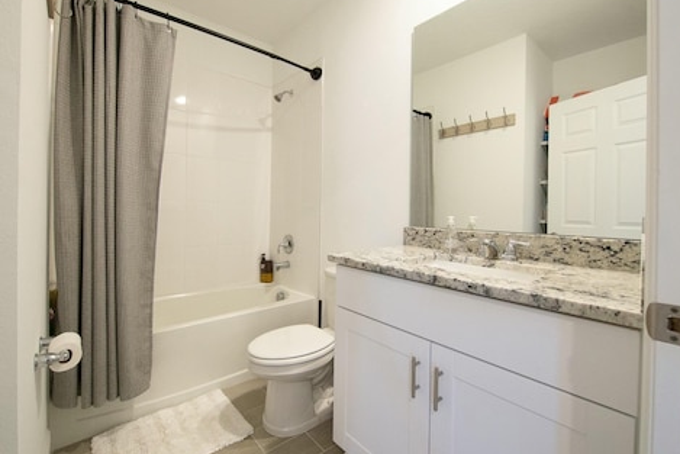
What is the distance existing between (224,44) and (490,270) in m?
2.38

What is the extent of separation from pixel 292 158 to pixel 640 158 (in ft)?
6.16

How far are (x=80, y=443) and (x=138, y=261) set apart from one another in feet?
2.77

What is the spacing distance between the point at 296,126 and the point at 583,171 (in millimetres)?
1751

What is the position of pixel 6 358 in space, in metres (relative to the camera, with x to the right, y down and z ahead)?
(-0.56, 0.22, 0.45)

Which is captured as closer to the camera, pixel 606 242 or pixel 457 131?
pixel 606 242

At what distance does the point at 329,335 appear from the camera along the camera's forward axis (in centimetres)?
157

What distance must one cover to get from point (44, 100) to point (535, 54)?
6.11 ft

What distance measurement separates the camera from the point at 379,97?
1639 millimetres

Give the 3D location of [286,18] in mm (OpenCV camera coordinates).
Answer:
(-411, -1553, 2047)

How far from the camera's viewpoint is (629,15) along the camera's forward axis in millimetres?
979

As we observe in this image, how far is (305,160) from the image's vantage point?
2119 mm

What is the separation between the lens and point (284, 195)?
2321 mm

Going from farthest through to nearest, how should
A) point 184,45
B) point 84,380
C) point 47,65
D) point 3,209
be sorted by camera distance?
point 184,45, point 84,380, point 47,65, point 3,209

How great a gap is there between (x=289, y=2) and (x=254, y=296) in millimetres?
2193

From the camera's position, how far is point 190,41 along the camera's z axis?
6.44 ft

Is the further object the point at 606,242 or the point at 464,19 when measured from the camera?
the point at 464,19

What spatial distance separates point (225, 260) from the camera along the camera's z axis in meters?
2.27

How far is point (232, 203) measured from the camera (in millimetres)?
2286

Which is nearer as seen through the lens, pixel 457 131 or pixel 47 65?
pixel 47 65

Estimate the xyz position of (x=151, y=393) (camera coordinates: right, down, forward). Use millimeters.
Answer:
(-1008, 876, 1490)

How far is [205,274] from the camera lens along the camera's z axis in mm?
2165

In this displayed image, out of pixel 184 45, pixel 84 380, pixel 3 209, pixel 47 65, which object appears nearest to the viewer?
pixel 3 209
